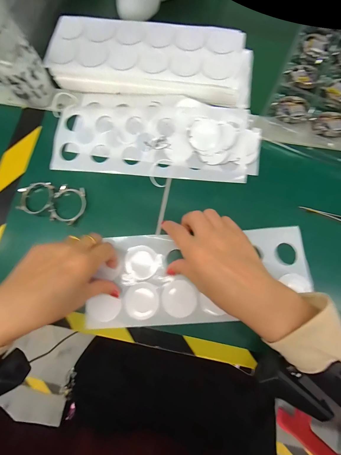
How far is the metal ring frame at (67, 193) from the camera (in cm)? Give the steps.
Opposite edges: (67, 185), (67, 225)
True span ≈ 5.4 cm
Span in the image = 225 - 185 = 40 px
Focal length ≈ 220 px
Distance = focal length * true span / span in the image = 220 * 5.4 / 40 = 29.7 cm
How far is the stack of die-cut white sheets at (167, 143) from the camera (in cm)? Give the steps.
Opposite edges: (56, 128), (261, 143)
True span ≈ 29.7 cm
Span in the image = sqrt((261 - 56)^2 + (143 - 128)^2) = 206 px
Distance = focal length * true span / span in the image = 220 * 29.7 / 206 = 31.7 cm
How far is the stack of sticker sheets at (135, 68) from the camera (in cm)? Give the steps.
Opposite edges: (46, 52), (252, 69)
True span ≈ 30.6 cm
Span in the image = sqrt((252 - 46)^2 + (69 - 52)^2) = 207 px
Distance = focal length * true span / span in the image = 220 * 30.6 / 207 = 32.5 cm
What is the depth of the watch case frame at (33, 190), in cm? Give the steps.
Opposite edges: (17, 190), (54, 190)
True span ≈ 5.1 cm
Span in the image = 54 - 17 = 37 px
Distance = focal length * true span / span in the image = 220 * 5.1 / 37 = 30.3 cm
